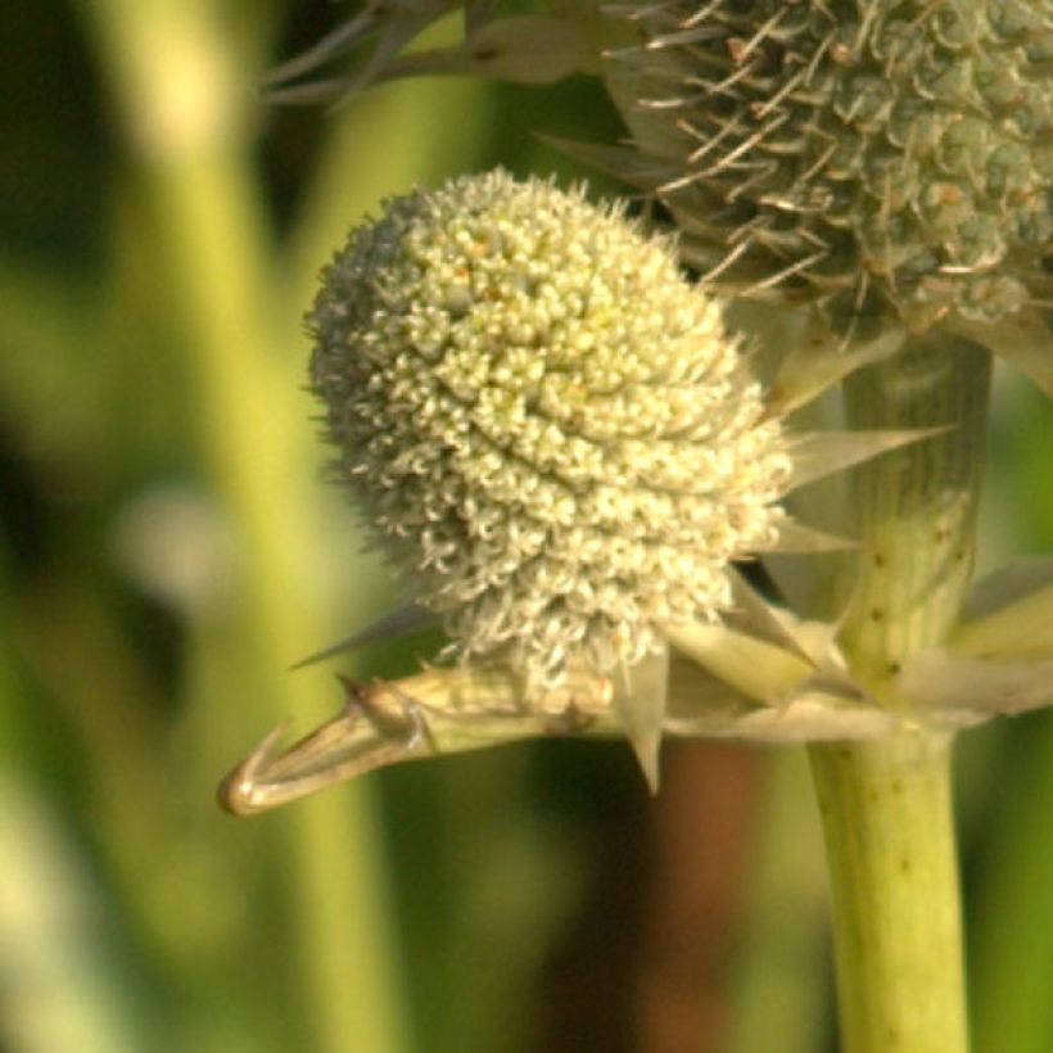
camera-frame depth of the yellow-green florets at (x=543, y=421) about 5.0 in
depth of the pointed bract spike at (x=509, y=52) about 5.6 in
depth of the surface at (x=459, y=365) about 4.9 in
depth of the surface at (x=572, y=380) about 5.0 in
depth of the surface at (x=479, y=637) about 5.2 in
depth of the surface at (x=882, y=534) about 5.6 in
